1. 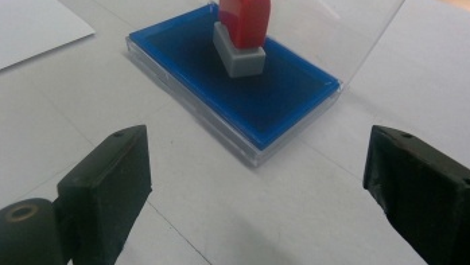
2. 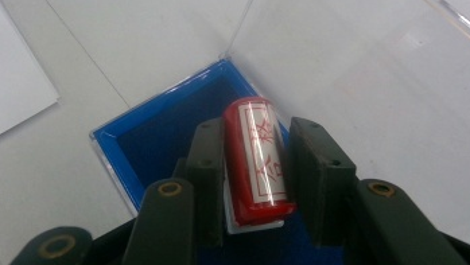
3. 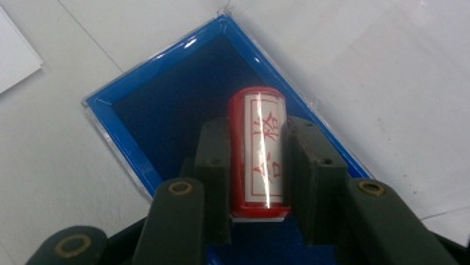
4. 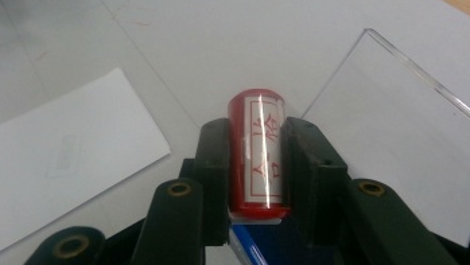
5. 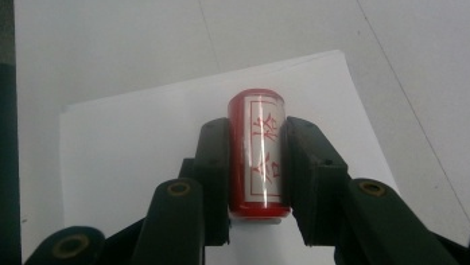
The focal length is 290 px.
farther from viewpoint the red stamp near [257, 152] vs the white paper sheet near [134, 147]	the white paper sheet
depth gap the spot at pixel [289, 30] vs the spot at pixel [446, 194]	2.7 centimeters
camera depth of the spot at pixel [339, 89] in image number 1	20.1 centimeters
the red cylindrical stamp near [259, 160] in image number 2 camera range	9.1 centimeters
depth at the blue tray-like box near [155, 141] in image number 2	14.6 centimeters
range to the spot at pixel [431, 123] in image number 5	14.9 centimeters
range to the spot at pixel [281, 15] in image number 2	20.0 centimeters
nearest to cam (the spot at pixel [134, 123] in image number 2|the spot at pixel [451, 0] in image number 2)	the spot at pixel [134, 123] in image number 2
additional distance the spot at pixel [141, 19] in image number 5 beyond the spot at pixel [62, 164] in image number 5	2.7 centimeters
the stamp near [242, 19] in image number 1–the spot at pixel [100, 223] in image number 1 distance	13.6 centimeters
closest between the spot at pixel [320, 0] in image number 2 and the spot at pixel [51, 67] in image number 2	the spot at pixel [51, 67] in image number 2
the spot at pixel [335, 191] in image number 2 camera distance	7.4 centimeters
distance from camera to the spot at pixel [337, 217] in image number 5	7.7 centimeters
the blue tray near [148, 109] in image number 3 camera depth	13.5 centimeters
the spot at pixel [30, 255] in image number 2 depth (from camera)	5.4 centimeters
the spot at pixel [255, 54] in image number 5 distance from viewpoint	16.1 centimeters
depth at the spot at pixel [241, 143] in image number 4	9.2 centimeters
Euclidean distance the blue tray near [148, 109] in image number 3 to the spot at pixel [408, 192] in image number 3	13.7 centimeters
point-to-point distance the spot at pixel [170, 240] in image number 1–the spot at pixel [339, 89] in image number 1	14.5 centimeters
